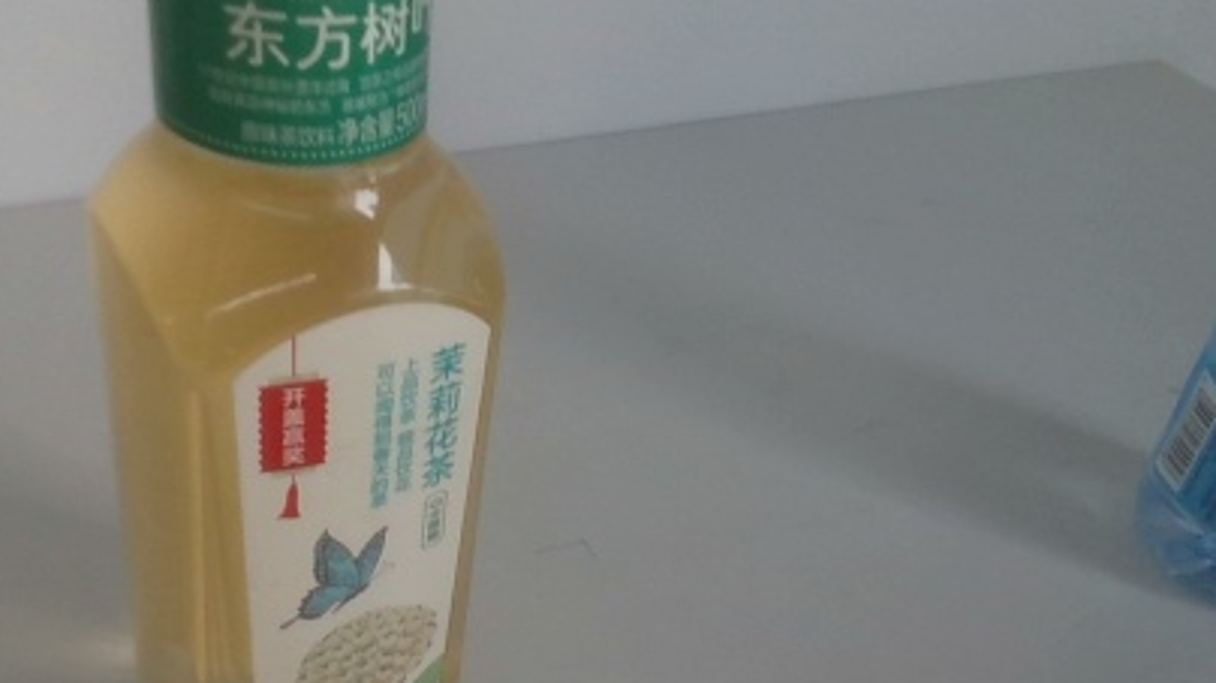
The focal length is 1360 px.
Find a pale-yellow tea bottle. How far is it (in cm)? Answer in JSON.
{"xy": [296, 254], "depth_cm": 20.5}
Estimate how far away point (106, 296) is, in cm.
22.4
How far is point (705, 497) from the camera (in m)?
0.392
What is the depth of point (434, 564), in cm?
25.6
